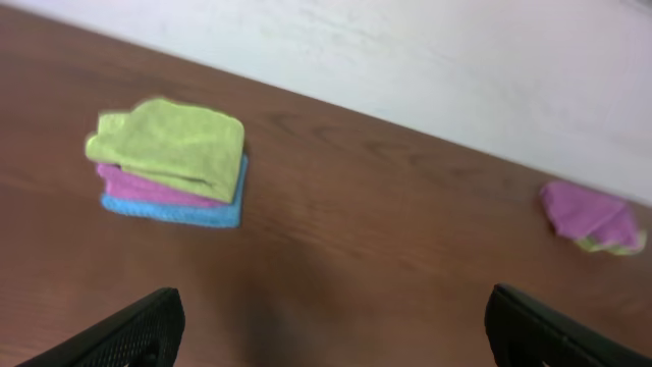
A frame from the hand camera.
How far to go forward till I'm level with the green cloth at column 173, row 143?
about 11.7 inches
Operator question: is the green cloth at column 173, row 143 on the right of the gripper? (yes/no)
no
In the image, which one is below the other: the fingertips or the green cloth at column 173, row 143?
the fingertips
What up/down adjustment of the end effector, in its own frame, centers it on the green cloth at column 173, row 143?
down by 2.1 inches
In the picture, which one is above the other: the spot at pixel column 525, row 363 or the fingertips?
the fingertips
